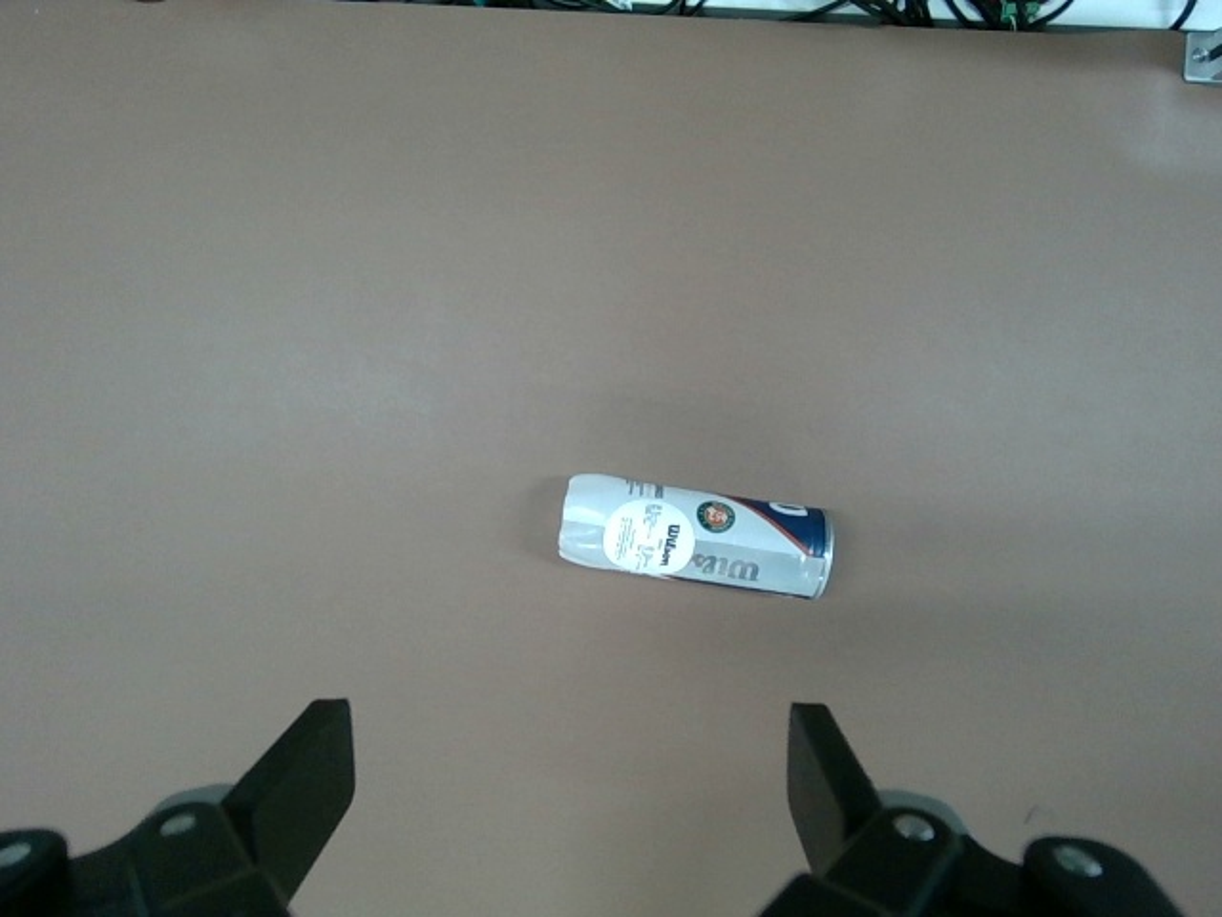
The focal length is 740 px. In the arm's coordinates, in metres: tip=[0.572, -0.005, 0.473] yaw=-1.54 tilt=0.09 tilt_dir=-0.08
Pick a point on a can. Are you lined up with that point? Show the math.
Can: pixel (621, 524)
Going straight down, the gripper lands at: (600, 549)
Gap right in the image ~ 0.018 m
Gap up in the image ~ 0.019 m
Image right, in the arm's axes = (cos(yaw), sin(yaw)) = (cos(-1.54), sin(-1.54)) = (0.031, -1.000)
Image up, in the arm's axes = (-sin(yaw), cos(yaw)) = (1.000, 0.031)
Move = gap right * image right + gap up * image up = 0.018 * (0.031, -1.000) + 0.019 * (1.000, 0.031) = (0.020, -0.017) m
Goal = tip + move = (0.572, -0.005) + (0.020, -0.017) = (0.592, -0.022) m
Length of the move = sqrt(0.020**2 + (-0.017)**2) = 0.026 m
Lined up (within 0.02 m)? 0.026 >= 0.02, so no
